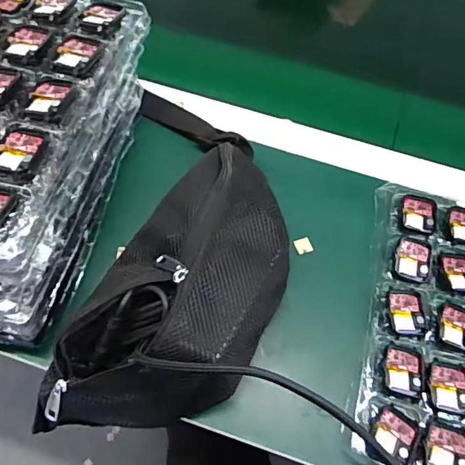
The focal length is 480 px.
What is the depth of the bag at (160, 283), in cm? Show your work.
Endpoints: (152, 93), (33, 433)
True size ≈ 31.7 cm
Size in pixels = sqrt((152 - 33)^2 + (433 - 93)^2) = 360 px
Depth = focal length * true size / size in pixels = 480 * 31.7 / 360 = 42.3 cm
